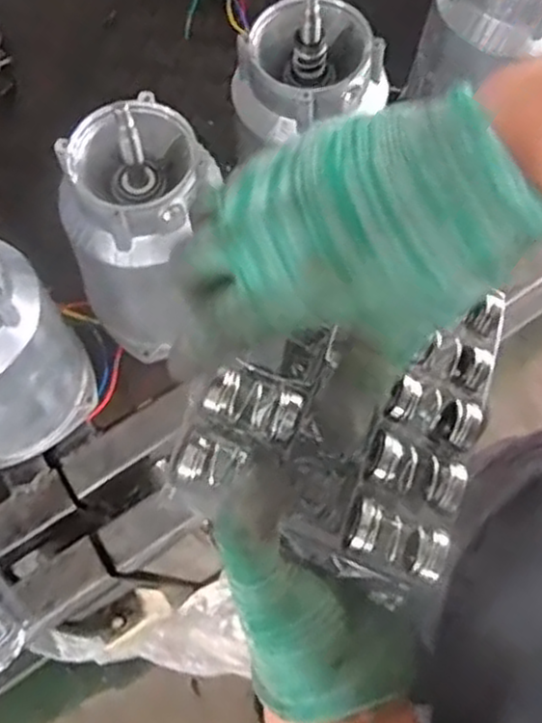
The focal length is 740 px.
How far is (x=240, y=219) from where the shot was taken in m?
0.284

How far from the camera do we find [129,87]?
2.431 feet

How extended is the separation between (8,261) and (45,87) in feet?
1.063

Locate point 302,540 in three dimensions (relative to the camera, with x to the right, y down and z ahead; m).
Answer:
(0.012, 0.072, 0.331)

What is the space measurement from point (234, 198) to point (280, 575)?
15.5 centimetres

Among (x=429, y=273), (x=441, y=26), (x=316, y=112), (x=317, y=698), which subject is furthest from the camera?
(x=441, y=26)

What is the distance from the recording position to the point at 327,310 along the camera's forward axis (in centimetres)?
27.4

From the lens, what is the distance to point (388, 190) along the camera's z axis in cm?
26.4

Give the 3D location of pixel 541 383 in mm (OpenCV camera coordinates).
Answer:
(520, 27, 1487)

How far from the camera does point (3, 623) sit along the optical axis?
582 millimetres

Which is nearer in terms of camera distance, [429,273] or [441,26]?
[429,273]

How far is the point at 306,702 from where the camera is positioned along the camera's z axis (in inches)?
13.16

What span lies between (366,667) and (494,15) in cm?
45.9

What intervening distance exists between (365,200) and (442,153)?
3.3 cm

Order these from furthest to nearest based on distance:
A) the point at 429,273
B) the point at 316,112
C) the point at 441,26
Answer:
the point at 441,26
the point at 316,112
the point at 429,273

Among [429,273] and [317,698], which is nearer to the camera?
[429,273]

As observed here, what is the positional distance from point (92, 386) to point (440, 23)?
1.398 ft

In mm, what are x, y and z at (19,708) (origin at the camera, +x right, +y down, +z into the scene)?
(-450, 597, 1398)

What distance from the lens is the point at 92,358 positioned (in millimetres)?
648

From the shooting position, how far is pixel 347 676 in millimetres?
338

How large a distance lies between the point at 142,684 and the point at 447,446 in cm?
118.0

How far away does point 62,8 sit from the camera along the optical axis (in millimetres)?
762
